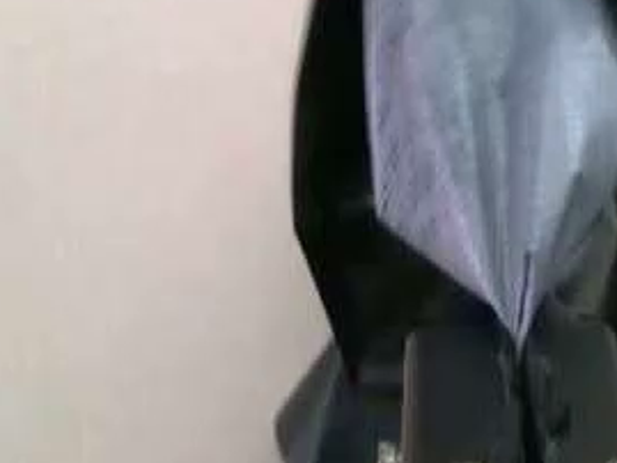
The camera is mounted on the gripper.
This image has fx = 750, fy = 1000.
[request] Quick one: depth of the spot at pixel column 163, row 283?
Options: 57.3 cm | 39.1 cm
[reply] 39.1 cm
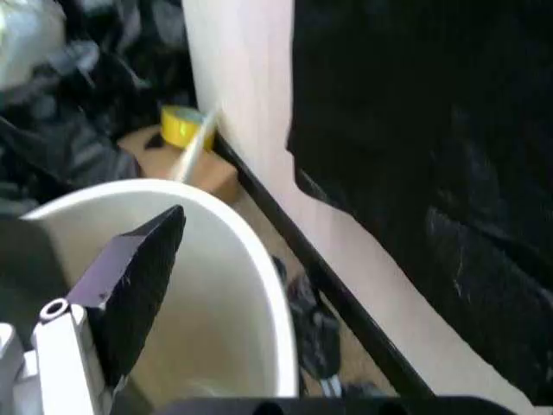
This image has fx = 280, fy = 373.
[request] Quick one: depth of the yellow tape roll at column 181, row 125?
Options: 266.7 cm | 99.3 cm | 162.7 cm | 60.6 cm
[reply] 60.6 cm
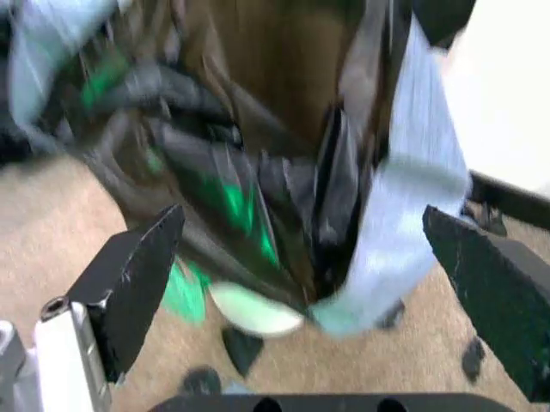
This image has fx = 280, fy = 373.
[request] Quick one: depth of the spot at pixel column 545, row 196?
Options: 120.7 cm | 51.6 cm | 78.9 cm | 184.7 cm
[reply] 51.6 cm
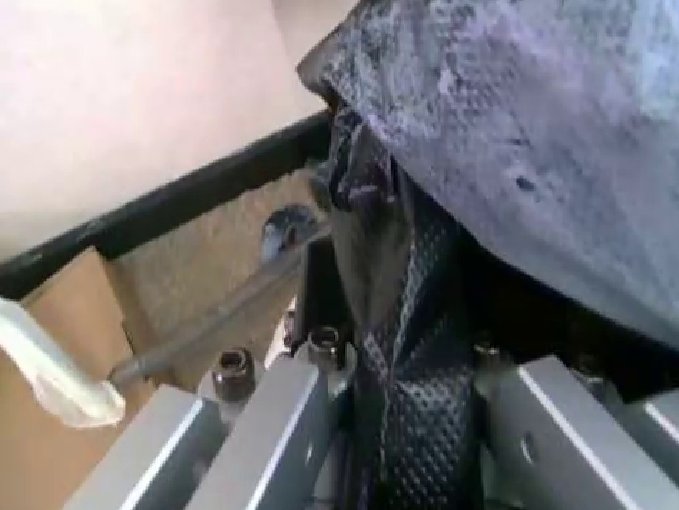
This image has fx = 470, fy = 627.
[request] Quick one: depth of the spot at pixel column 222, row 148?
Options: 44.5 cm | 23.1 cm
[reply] 44.5 cm
